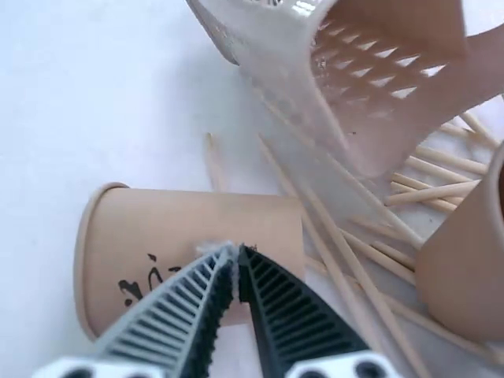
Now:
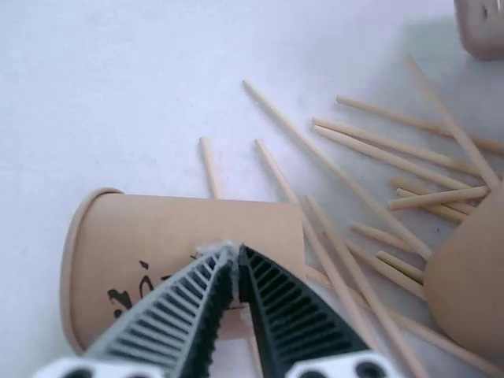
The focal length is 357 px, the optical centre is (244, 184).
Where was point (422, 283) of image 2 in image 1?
[414, 271]
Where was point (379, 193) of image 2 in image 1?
[376, 187]
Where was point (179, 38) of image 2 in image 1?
[185, 37]
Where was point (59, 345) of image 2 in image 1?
[74, 332]
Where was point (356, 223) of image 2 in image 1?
[353, 215]
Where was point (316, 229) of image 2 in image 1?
[315, 221]
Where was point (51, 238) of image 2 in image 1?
[63, 229]
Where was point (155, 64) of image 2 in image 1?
[161, 62]
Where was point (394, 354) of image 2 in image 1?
[388, 339]
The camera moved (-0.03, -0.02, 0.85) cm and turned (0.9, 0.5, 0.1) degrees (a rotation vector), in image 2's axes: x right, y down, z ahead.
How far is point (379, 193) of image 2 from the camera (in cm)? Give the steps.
In image 1: (376, 187)
Lens distortion: small
With the camera's turn undone = (376, 187) rotated by (-0.9, -0.5, -0.1) degrees = (373, 192)
Parallax in x = 373 - 379 = -6 px, too small to triangulate
Depth by eye ≈ 17.6 cm
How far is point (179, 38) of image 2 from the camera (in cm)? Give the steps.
In image 1: (185, 37)
Lens distortion: small
With the camera's turn undone = (185, 37) rotated by (-0.9, -0.5, -0.1) degrees = (182, 43)
Parallax in y = 43 - 38 = 5 px, too small to triangulate
Depth by eye ≈ 23.4 cm
